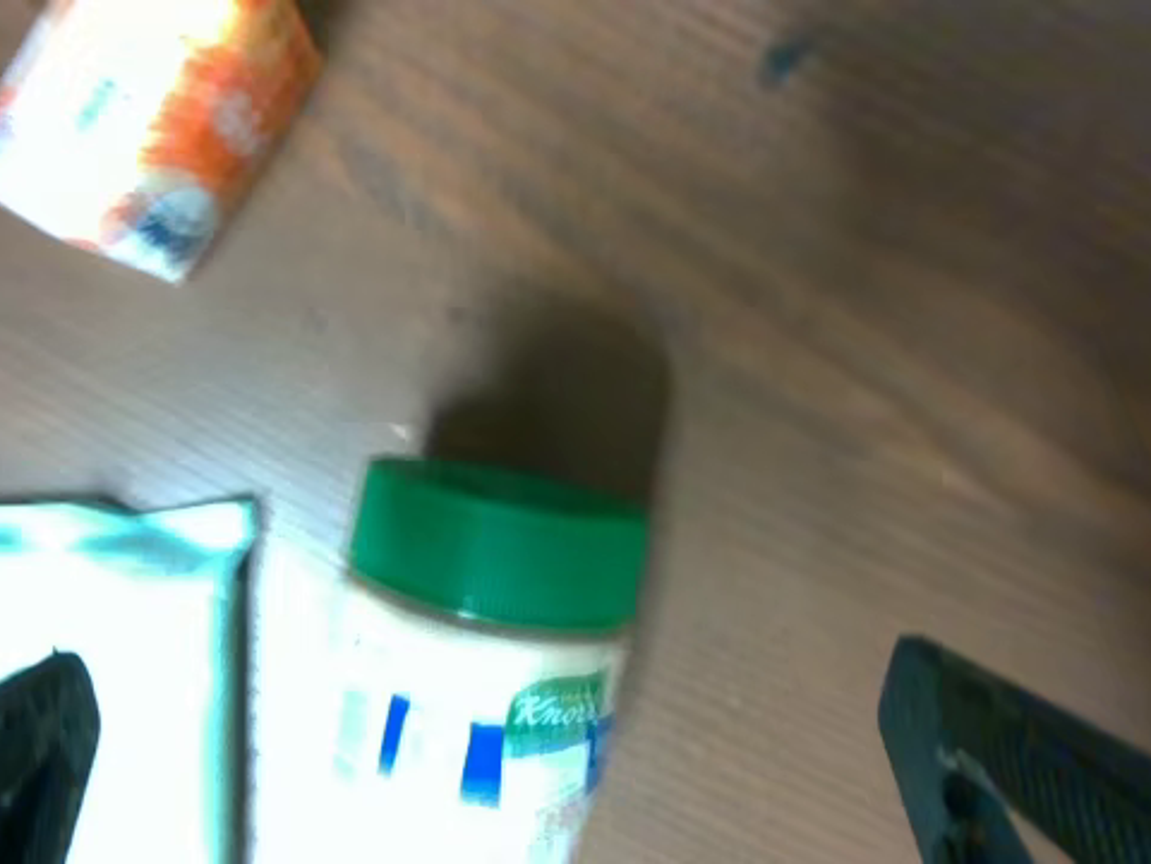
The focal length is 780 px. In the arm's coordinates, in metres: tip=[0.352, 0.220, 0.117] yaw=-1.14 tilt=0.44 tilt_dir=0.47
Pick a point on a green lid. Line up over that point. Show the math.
Green lid: at (495, 543)
Spot straight below the gripper: (481, 611)
Offset right in the image: about 0.003 m
Offset up in the image: about 0.013 m
Image right, in the arm's axes = (cos(yaw), sin(yaw)) = (cos(-1.14), sin(-1.14)) = (0.418, -0.909)
Image up, in the arm's axes = (-sin(yaw), cos(yaw)) = (0.909, 0.418)
Move = offset right * image right + offset up * image up = 0.003 * (0.418, -0.909) + 0.013 * (0.909, 0.418) = (0.013, 0.003) m
Goal = tip + move = (0.352, 0.220) + (0.013, 0.003) = (0.365, 0.223) m
Distance to move = sqrt(0.013^2 + 0.003^2) = 0.013 m
Lined up before the move (within 0.02 m)? 0.013 < 0.02, so yes
